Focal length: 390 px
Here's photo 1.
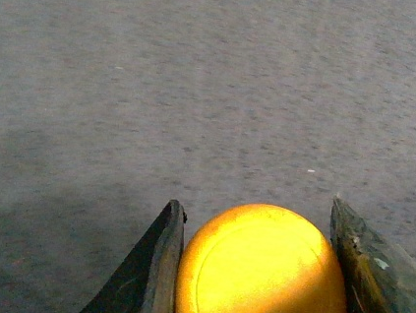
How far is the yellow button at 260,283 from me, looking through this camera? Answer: about 7.9 cm
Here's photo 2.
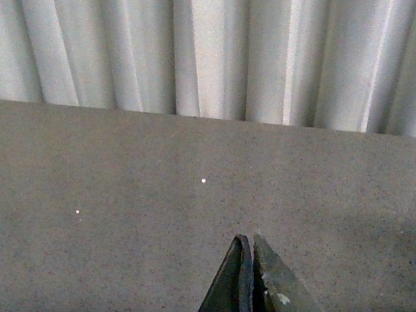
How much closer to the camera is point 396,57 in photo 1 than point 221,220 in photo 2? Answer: 16.1 cm
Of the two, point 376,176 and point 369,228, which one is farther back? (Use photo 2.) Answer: point 376,176
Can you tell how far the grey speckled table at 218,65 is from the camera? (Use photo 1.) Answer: about 30.9 cm
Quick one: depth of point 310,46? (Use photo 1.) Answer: about 32.3 cm
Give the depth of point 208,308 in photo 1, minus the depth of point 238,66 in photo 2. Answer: -59.5 cm
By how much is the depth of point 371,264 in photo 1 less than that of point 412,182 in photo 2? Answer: 47.0 cm
